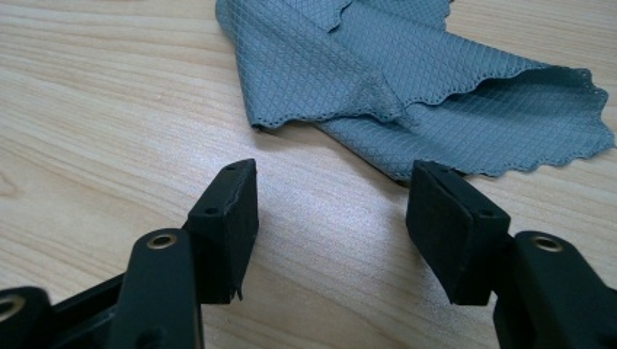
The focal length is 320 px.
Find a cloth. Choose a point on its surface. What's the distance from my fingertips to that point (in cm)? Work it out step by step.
Where the fingertips would meet: at (332, 192), depth ≈ 11.2 cm
Cloth: at (408, 80), depth ≈ 13.4 cm
Forward = object depth − fingertip depth = 13.4 − 11.2 = 2.2 cm
Right of the fingertips ≈ 3.4 cm
Down from the fingertips ≈ -4.6 cm
Total distance = √(forward² + right² + down²) = √(2.2² + 3.4² + (-4.6)²) = 6.1 cm
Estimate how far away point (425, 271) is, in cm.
10.0
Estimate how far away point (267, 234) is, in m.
0.105
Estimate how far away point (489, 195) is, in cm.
11.3
